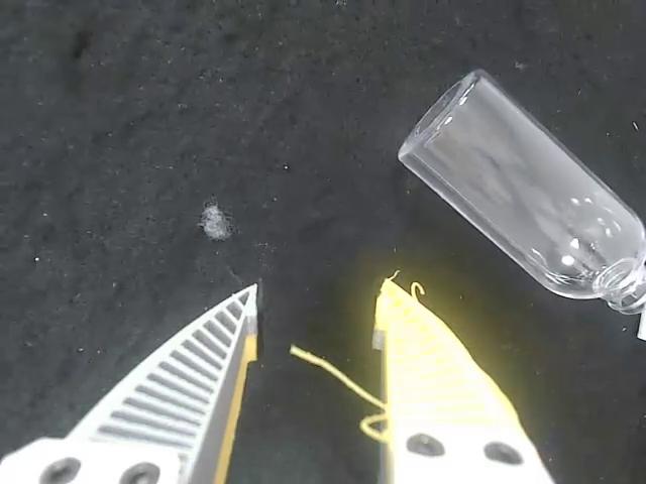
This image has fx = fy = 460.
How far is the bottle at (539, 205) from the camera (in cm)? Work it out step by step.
Actual size ≈ 4.2 cm
Opposite edges: (500, 247), (579, 162)
Size in pixels = sqrt((579 - 500)^2 + (247 - 162)^2) = 116 px
Depth = focal length * actual size / size in pixels = 460 * 4.2 / 116 = 16.7 cm
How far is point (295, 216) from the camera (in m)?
0.173
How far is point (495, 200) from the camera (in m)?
0.164
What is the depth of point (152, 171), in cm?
16.3
